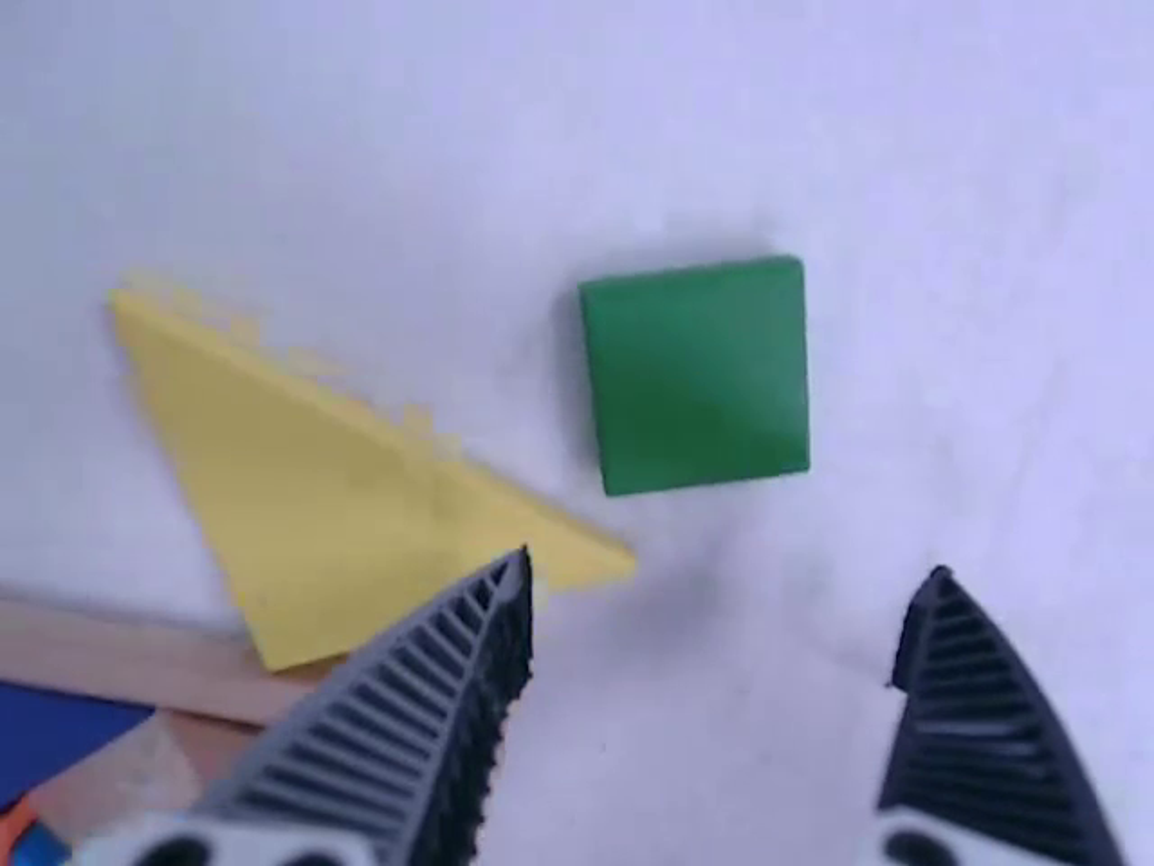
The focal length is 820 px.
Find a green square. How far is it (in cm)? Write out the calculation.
Pixel: (695, 374)
Opposite edges: (688, 268), (714, 484)
Span in the image = sqrt((714 - 688)^2 + (484 - 268)^2) = 218 px
Physical span: about 3.6 cm
Distance = focal length * physical span / span in the image = 820 * 3.6 / 218 = 13.5 cm
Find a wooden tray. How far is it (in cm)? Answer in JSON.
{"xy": [109, 659], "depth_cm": 14.0}
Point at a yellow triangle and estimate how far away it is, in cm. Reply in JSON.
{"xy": [345, 497], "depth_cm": 13.9}
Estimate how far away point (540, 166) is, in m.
0.133
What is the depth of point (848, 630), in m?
0.155
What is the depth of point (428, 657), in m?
0.102
